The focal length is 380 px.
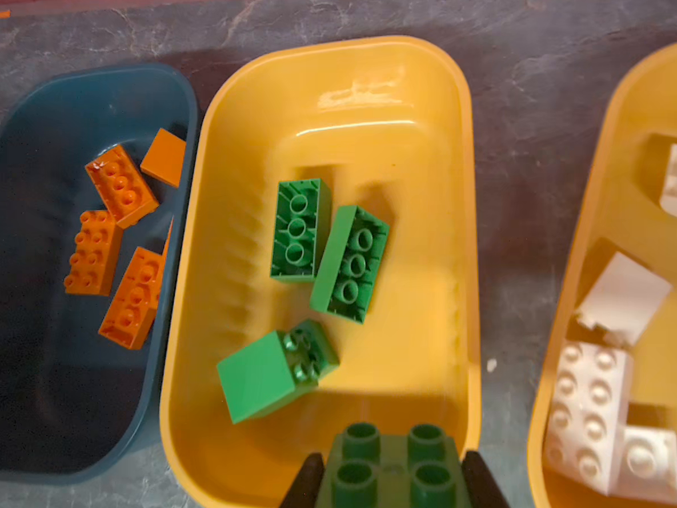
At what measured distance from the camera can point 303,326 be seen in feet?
0.806

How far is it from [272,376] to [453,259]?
0.128 meters

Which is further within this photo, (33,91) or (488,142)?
(33,91)

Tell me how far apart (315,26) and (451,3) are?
11.4 cm

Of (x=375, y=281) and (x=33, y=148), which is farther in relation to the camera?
(x=33, y=148)

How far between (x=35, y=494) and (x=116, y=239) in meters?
0.179

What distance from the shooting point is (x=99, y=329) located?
0.317 meters

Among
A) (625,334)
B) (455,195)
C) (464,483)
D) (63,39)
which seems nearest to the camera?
(464,483)

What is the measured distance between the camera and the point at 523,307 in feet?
0.743

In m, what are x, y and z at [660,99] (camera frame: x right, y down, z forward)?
(0.183, -0.082, 0.199)

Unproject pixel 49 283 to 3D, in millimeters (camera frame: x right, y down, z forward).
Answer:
(-222, 22, 328)

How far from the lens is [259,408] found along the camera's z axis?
0.668 feet

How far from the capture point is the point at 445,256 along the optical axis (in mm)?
246

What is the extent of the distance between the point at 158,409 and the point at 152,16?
1.145ft

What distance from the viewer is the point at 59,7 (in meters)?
0.463

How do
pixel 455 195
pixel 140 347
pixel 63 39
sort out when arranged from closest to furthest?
pixel 455 195 → pixel 140 347 → pixel 63 39

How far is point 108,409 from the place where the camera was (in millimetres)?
296

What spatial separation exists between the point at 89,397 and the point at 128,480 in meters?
0.065

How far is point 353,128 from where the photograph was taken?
28.8 cm

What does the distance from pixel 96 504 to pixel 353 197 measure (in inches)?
10.49

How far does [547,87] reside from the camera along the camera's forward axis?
25.7cm

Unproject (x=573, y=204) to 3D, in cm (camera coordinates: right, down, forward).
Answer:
(15.2, -3.0, 23.2)
